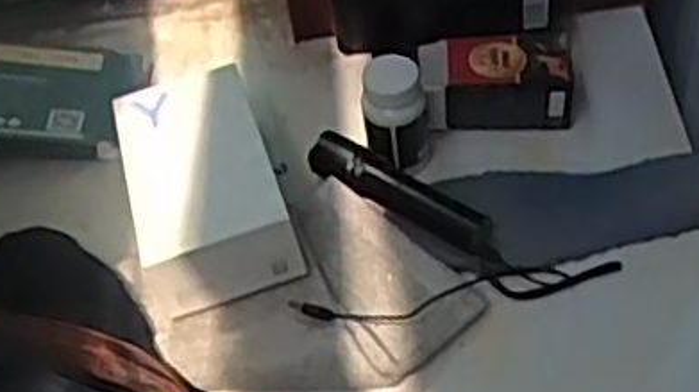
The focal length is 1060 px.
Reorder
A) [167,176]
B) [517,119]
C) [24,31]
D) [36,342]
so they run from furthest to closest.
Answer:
[24,31] > [517,119] > [167,176] > [36,342]

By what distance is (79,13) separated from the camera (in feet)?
2.940

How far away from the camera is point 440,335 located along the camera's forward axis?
67.8cm

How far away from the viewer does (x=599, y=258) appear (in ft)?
2.332

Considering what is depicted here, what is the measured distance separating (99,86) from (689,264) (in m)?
0.466

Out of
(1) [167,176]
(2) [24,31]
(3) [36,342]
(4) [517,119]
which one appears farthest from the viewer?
(2) [24,31]

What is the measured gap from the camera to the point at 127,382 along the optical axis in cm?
65.4

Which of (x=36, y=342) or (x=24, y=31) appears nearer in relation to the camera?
(x=36, y=342)

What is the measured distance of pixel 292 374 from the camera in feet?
2.153

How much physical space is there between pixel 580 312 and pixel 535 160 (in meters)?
0.130

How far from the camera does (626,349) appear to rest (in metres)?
0.676

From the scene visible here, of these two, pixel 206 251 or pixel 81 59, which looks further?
pixel 81 59

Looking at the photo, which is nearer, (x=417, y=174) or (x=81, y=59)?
(x=417, y=174)

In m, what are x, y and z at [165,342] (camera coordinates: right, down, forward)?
(-0.117, 0.094, 0.683)

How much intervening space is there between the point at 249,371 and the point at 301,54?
0.973ft

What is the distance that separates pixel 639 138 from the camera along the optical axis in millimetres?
775

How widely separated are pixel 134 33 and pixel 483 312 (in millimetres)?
389

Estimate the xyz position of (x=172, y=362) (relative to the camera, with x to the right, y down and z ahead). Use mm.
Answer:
(-112, 106, 678)

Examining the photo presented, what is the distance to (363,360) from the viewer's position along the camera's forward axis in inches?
25.51

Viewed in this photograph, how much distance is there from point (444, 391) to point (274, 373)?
106 millimetres

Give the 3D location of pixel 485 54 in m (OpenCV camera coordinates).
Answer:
(0.099, -0.103, 0.770)

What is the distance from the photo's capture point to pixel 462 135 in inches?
31.18

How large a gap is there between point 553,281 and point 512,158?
0.370 feet
